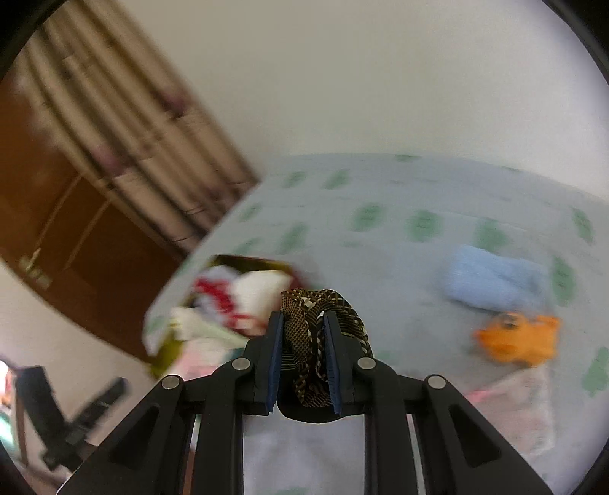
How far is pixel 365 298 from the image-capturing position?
0.885ft

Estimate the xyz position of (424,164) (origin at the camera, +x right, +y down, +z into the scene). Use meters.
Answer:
(0.217, -0.170, 0.357)

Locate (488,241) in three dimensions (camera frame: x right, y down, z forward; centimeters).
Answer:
(23.0, -2.2, 22.6)

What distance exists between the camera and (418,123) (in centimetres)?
33.2

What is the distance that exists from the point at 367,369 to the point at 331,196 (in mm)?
383

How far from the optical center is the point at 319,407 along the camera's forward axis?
9.3 cm

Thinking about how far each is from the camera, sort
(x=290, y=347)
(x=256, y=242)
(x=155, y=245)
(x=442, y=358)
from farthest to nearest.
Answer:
(x=155, y=245) > (x=256, y=242) > (x=442, y=358) > (x=290, y=347)

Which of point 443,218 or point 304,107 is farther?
point 304,107

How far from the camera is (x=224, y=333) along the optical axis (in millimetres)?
261

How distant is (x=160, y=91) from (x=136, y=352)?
3.570 feet

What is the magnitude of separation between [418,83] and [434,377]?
40.2cm

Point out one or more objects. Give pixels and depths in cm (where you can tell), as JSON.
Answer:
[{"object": "blue towel", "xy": [495, 278], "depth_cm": 17.6}, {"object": "brown patterned cloth", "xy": [316, 308], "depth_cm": 11.4}, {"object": "orange toy", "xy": [518, 339]}]

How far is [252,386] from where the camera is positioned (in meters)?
0.070

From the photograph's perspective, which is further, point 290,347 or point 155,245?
point 155,245

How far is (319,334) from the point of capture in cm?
10.3

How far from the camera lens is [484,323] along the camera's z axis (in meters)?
0.182

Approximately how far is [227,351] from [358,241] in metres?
0.227

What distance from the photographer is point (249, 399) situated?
6.3 centimetres
